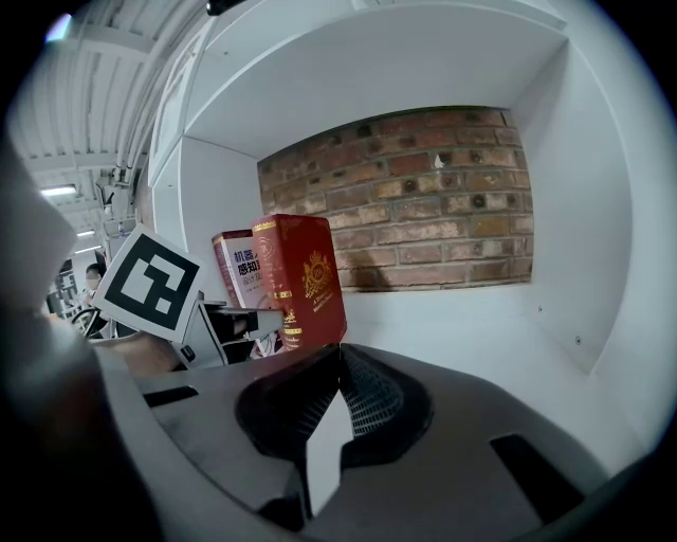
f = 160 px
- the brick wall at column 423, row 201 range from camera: 36 cm.
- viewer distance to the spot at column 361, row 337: 37 cm.
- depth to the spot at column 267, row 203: 52 cm.
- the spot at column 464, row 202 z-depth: 32 cm.
